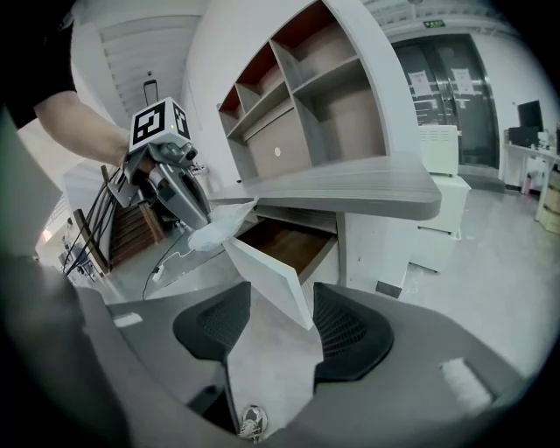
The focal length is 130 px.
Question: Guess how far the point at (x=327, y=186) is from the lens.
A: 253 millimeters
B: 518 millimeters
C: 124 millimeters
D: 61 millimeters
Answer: C: 124 millimeters

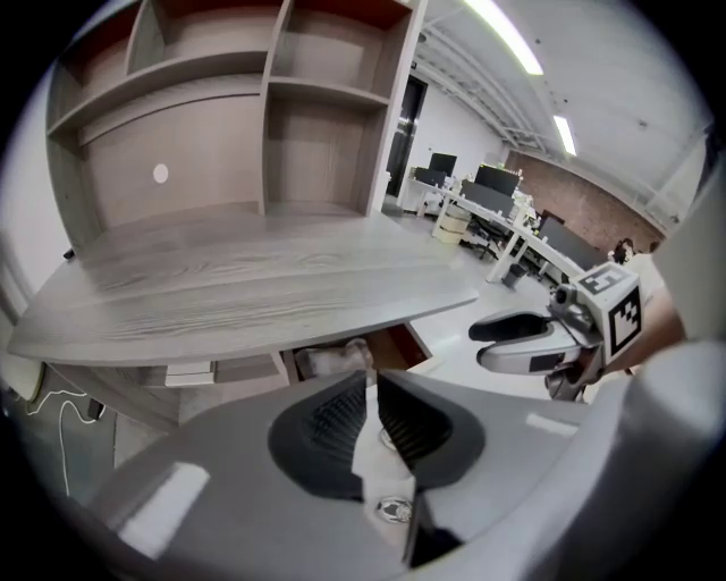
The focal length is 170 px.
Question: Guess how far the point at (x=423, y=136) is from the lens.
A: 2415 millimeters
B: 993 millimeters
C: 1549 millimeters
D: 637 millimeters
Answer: A: 2415 millimeters

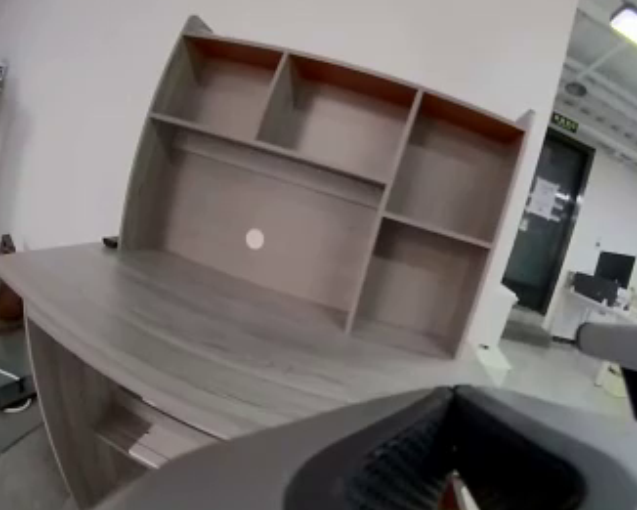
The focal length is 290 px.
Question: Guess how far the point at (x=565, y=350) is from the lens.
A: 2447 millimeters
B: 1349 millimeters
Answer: A: 2447 millimeters

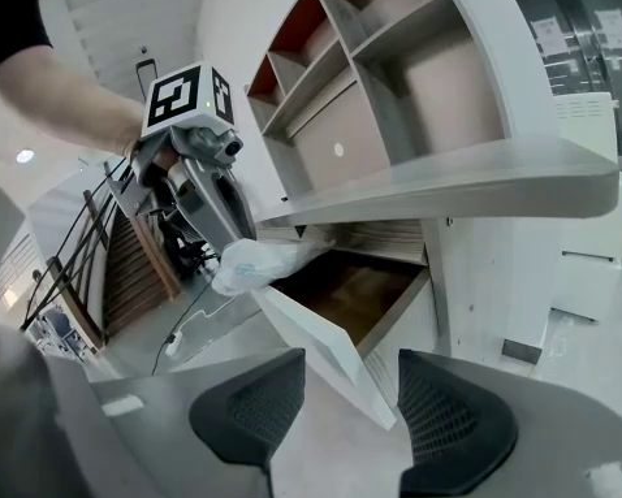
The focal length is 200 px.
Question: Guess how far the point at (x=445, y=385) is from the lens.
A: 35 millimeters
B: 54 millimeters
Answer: B: 54 millimeters

